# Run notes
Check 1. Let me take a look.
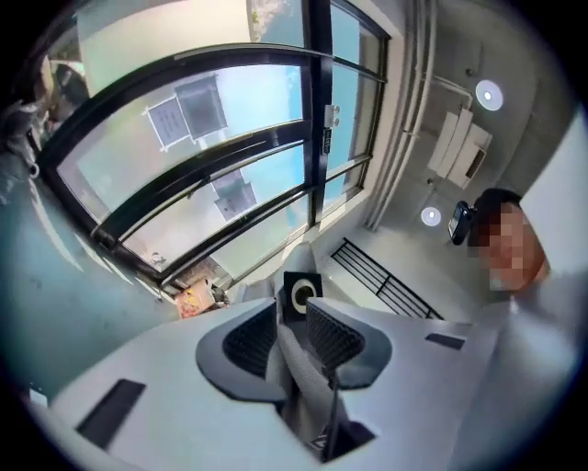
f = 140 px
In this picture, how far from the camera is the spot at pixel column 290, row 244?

2.55 meters.

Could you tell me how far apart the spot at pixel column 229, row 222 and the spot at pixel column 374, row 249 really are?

3.86 meters.

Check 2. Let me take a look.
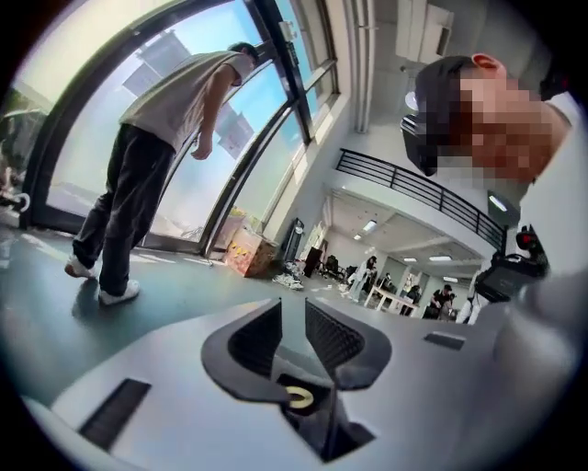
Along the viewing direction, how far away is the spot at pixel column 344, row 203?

4.46 meters.

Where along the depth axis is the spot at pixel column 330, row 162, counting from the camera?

3.19 meters.

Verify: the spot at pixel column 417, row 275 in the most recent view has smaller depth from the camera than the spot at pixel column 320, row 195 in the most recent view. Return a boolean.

False

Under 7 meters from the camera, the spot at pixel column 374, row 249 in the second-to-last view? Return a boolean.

True

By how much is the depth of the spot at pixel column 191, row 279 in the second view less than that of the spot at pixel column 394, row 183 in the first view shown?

2.02 meters.

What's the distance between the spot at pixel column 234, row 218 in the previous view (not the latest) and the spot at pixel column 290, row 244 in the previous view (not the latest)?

1.25 meters.

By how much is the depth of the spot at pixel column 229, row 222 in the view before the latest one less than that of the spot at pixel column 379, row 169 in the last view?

1.70 meters.

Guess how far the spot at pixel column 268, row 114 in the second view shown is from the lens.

1.37 meters.

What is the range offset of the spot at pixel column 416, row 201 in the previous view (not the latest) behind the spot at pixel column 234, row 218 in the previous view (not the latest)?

1.78 meters.

